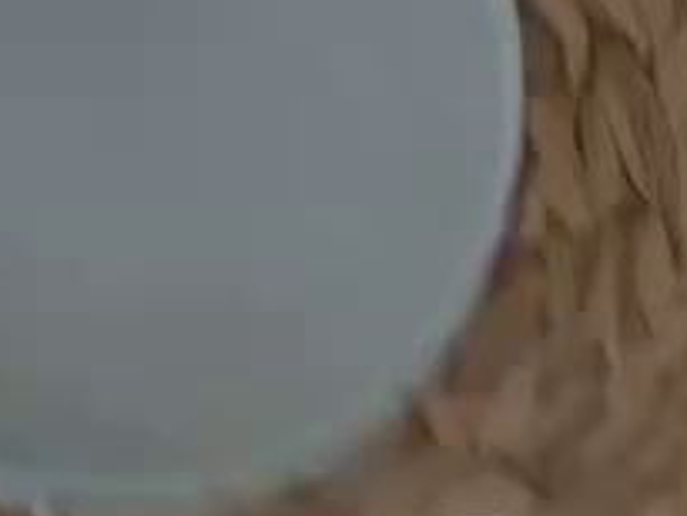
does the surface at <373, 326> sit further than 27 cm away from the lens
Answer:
no
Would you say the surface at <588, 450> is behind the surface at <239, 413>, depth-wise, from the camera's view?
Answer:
yes
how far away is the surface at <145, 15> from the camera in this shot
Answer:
roughly 24.8 cm
